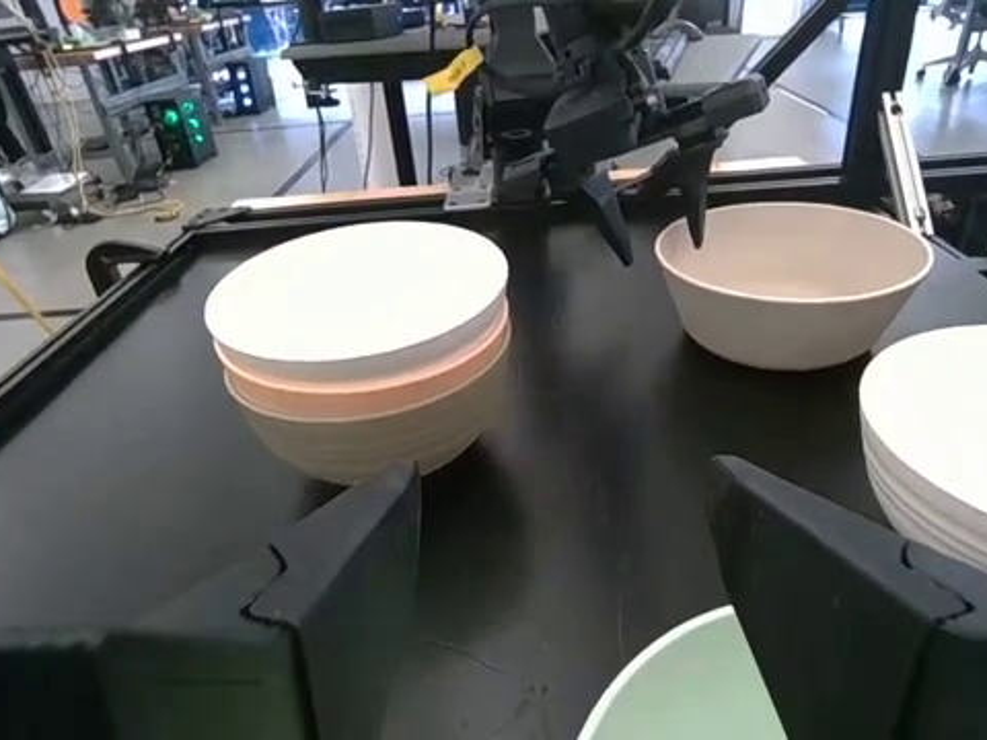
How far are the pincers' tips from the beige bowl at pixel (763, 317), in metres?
0.317 m
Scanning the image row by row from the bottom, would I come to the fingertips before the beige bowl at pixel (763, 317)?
yes
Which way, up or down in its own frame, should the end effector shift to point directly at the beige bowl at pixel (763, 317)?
down
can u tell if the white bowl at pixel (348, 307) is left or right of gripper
left
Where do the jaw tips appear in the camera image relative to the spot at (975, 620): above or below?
above
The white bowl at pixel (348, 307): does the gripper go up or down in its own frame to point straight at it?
down
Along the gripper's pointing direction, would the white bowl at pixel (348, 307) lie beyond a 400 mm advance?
no
